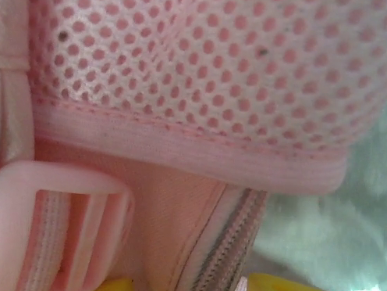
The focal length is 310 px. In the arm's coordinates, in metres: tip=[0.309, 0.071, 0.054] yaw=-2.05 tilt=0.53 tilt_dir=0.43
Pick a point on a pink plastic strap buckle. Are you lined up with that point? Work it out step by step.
Pink plastic strap buckle: at (44, 237)
Where the gripper would land: (189, 290)
Offset right in the image ≈ -0.018 m
Offset up in the image ≈ 0.026 m
Image right, in the arm's axes = (cos(yaw), sin(yaw)) = (cos(-2.05), sin(-2.05)) = (-0.461, -0.887)
Image up, in the arm's axes = (-sin(yaw), cos(yaw)) = (0.887, -0.461)
Move = offset right × image right + offset up × image up = -0.018 × (-0.461, -0.887) + 0.026 × (0.887, -0.461) = (0.031, 0.004) m
New position = tip + move = (0.309, 0.071) + (0.031, 0.004) = (0.340, 0.075) m
Distance to move = √(0.031² + 0.004²) = 0.031 m
Lined up (within 0.02 m)? 0.031 ≥ 0.02, so no
